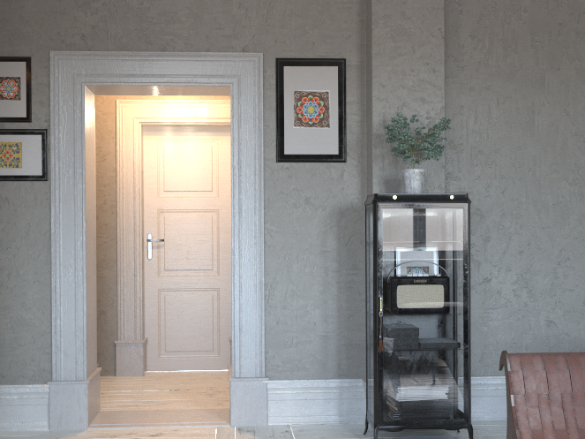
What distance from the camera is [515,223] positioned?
5.20 m

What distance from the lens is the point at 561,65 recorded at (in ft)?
17.2

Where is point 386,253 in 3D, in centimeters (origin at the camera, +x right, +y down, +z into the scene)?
(54, 19, 450)

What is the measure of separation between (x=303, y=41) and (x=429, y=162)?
1135mm

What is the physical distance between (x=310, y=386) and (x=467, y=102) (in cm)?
212

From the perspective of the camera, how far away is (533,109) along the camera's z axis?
5225 millimetres

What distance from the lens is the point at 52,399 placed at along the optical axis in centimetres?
490

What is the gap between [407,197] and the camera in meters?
4.53

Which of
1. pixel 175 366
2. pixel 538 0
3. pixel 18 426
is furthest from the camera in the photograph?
pixel 175 366

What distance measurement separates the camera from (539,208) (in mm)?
5221

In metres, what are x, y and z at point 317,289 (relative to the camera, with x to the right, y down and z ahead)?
(0.16, 0.46, 5.09)

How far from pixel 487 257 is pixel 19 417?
3.20 meters

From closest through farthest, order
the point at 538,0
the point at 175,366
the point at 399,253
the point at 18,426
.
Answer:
the point at 399,253, the point at 18,426, the point at 538,0, the point at 175,366

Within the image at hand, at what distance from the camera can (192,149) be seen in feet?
23.0

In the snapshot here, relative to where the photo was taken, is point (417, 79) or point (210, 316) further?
point (210, 316)

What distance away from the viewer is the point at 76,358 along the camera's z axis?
494 cm

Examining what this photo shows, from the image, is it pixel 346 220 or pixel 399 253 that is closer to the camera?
pixel 399 253

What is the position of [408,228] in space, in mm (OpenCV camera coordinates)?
(671, 52, 4516)

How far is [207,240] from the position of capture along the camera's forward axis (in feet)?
23.0

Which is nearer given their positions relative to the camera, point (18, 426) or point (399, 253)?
point (399, 253)

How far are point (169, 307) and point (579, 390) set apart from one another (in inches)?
168

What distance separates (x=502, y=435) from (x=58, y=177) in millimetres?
3191

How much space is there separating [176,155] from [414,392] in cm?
342
